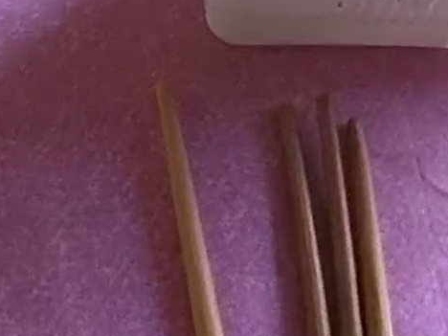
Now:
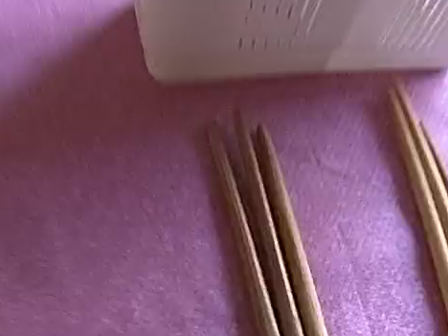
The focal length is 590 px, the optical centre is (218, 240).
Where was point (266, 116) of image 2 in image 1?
[361, 105]
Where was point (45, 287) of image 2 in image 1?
[41, 324]
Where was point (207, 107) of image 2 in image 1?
[283, 83]
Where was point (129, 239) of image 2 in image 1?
[158, 268]
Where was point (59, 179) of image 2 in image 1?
[72, 172]
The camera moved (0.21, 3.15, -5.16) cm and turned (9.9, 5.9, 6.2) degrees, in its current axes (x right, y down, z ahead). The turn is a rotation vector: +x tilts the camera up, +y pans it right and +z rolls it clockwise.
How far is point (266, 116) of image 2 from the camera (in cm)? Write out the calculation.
Match in image 1: (361, 105)
Lens distortion: too large to triangulate
Depth ≈ 20.6 cm
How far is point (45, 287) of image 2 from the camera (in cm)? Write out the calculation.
Match in image 1: (41, 324)
Lens distortion: too large to triangulate
Depth ≈ 17.1 cm
